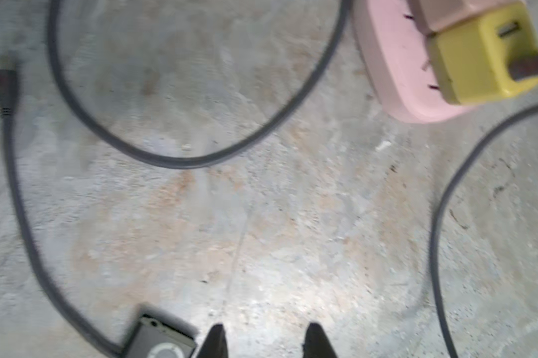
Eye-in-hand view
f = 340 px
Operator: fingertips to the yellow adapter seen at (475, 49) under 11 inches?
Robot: yep
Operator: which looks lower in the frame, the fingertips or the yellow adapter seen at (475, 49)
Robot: the fingertips
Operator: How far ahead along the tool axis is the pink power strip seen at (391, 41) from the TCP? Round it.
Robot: approximately 6 inches
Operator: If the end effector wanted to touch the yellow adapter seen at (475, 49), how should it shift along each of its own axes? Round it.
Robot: right 4 inches, up 2 inches and forward 4 inches
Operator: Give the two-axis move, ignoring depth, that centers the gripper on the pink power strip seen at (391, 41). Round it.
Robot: right 3 inches and up 2 inches
